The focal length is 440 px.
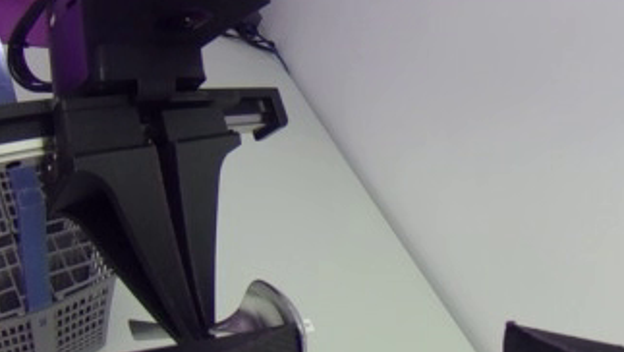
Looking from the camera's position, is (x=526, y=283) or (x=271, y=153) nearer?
(x=526, y=283)

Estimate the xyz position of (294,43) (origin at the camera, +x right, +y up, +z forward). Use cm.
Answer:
(-5.3, 33.4, 108.5)

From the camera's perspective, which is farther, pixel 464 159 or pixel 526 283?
pixel 464 159

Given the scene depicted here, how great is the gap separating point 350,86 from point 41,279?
748mm

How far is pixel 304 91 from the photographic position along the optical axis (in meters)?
1.03

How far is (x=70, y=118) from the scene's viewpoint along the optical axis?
12.4cm

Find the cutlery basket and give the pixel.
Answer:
(2,262)

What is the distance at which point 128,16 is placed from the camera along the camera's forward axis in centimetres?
11.8

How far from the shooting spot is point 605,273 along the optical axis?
467mm

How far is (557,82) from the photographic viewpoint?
0.54 meters

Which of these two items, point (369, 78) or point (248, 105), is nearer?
point (248, 105)

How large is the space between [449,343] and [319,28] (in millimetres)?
752

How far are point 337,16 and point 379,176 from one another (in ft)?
1.32

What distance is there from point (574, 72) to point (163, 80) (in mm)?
567

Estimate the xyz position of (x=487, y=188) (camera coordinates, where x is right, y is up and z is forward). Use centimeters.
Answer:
(26.4, -1.7, 62.6)

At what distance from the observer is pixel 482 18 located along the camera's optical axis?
0.65 metres

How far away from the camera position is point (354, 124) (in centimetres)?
87.7

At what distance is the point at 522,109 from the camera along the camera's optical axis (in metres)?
0.59
